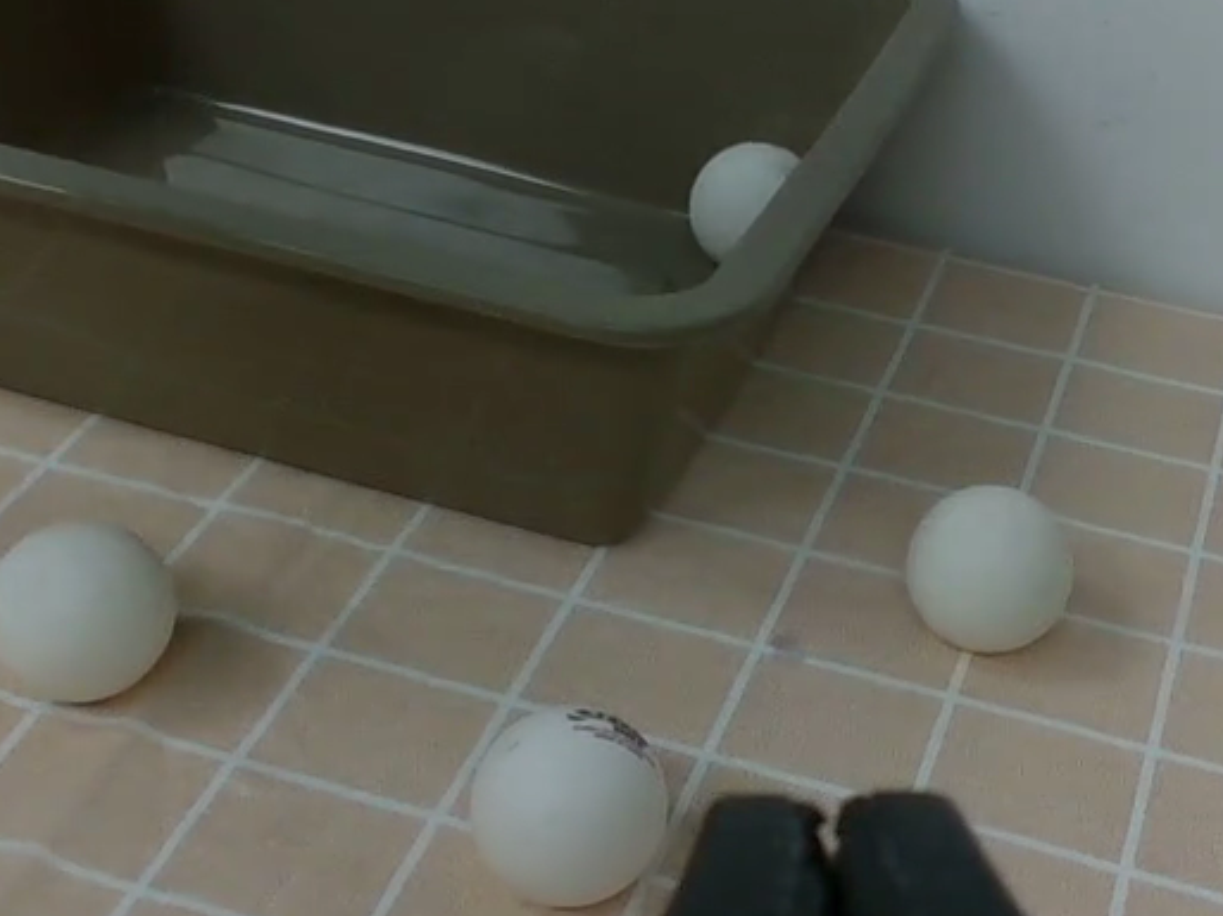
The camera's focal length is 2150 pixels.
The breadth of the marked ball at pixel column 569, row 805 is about 4.1 cm.
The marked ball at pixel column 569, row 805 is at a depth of 42.5 cm.
